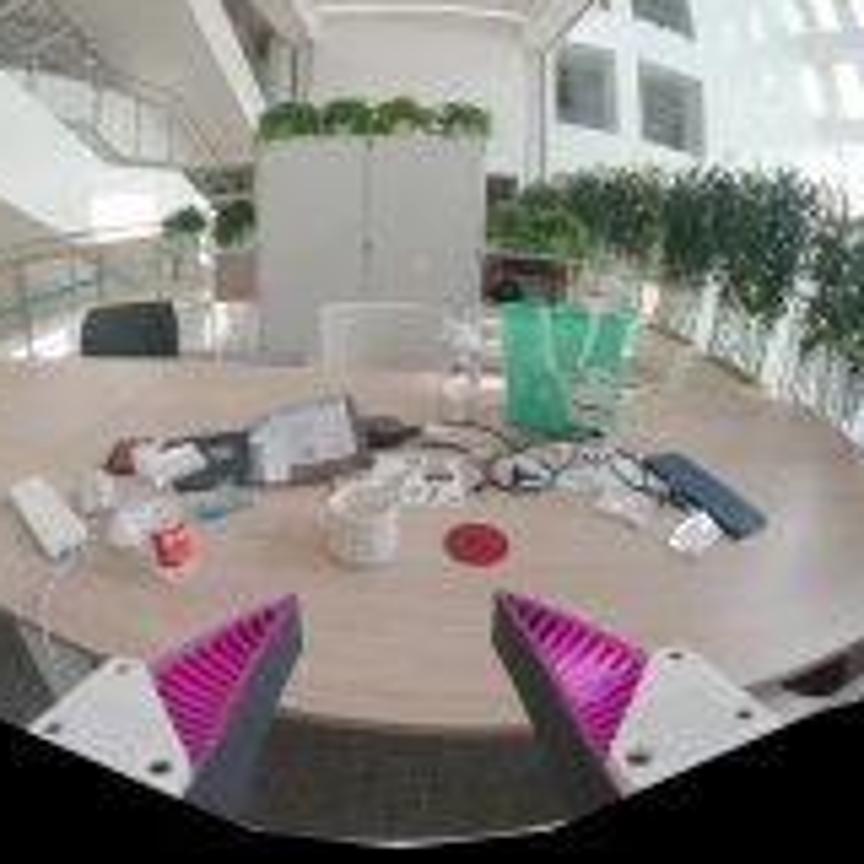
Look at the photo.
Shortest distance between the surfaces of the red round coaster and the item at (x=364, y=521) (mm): 67
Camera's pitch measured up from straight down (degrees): 64
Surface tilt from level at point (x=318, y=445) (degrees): 15
